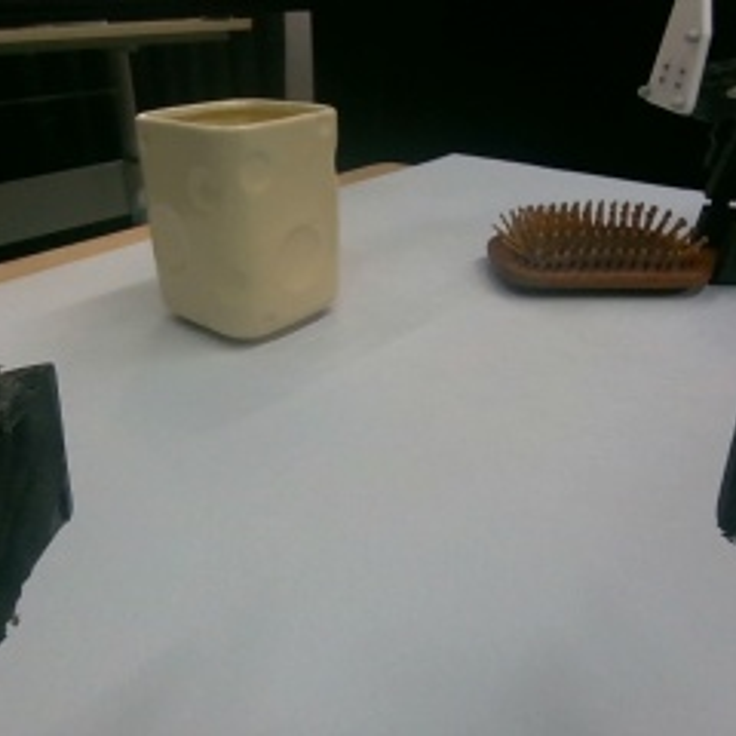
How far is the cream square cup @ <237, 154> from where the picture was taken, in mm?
It's about 298 millimetres away.
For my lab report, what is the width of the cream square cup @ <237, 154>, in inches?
It measures about 4 inches.
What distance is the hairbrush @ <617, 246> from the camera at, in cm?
Maybe 40 centimetres.
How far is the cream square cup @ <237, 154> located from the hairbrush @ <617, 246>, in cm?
About 24 centimetres apart.
